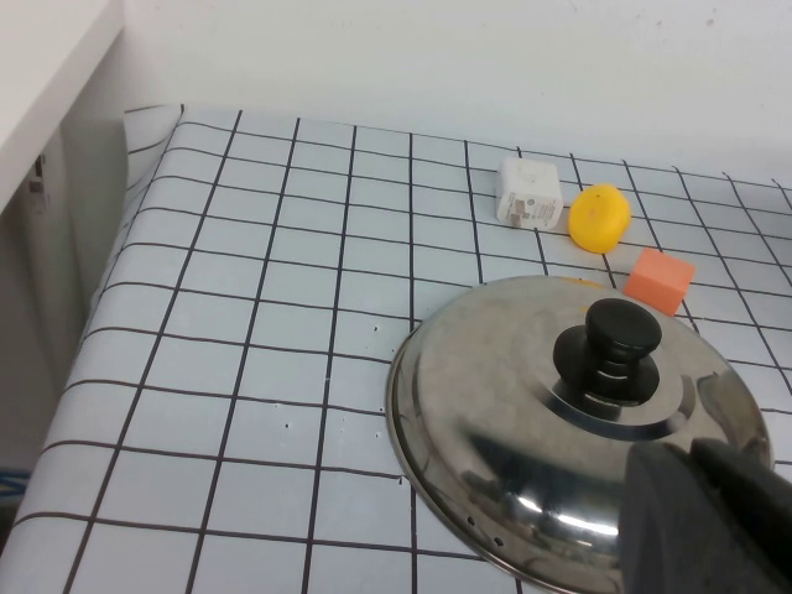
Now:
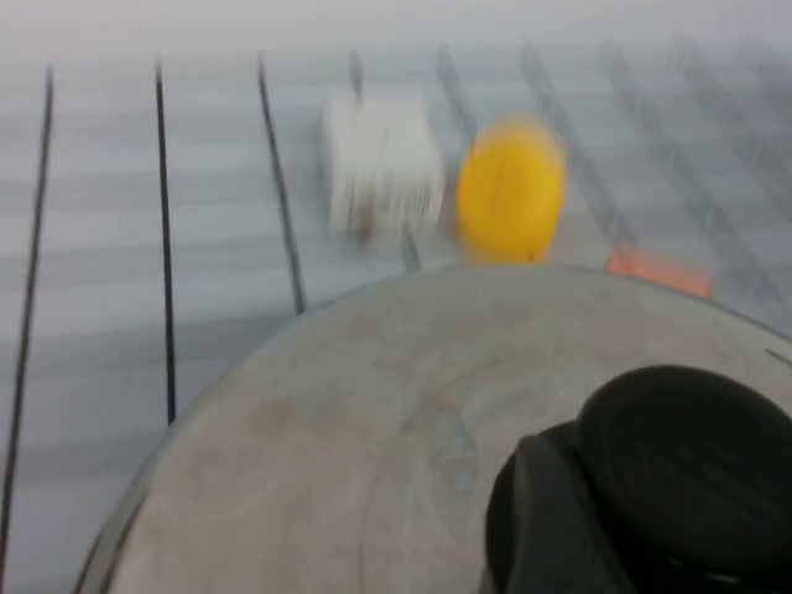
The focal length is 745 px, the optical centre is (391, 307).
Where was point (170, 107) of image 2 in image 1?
[415, 153]
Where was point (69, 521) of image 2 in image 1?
[367, 313]
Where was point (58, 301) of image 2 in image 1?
[360, 232]
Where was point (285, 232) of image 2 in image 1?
[471, 221]
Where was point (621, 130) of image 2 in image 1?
[679, 203]
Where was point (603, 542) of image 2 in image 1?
on the gripper
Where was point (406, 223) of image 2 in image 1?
[537, 226]
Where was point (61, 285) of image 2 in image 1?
[361, 226]
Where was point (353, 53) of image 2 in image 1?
[520, 139]
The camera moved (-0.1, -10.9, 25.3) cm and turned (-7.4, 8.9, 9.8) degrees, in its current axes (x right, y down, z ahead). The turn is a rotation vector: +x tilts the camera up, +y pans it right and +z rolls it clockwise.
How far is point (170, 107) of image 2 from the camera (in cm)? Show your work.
In image 1: (415, 153)
Lens distortion: small
Corrected for the turn = (415, 153) rotated by (7.4, -8.9, -9.8) degrees = (262, 56)
Parallax in x = 262 − 170 = 92 px
Pixels from centre = 262 − 391 = -129 px
Depth = (focal length × move right − pixels from centre × move ahead) / parallax = (745 × (-0.1) − (-129) × 25.3) / 92 = (-74.5 − (-3263.7)) / 92 = 3189.2 / 92 = 34.7 cm
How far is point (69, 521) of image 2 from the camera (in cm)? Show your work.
In image 1: (367, 313)
Lens distortion: small
Corrected for the turn = (367, 313) rotated by (7.4, -8.9, -9.8) degrees = (243, 230)
Parallax in y = 230 − 521 = -291 px
Pixels from centre = 230 − 307 = -77 px
Depth = (focal length × move down − pixels from centre × move ahead) / parallax = (745 × (-10.9) − (-77) × 25.3) / (-291) = (-8120.5 − (-1948.1)) / (-291) = -6172.4 / (-291) = 21.2 cm
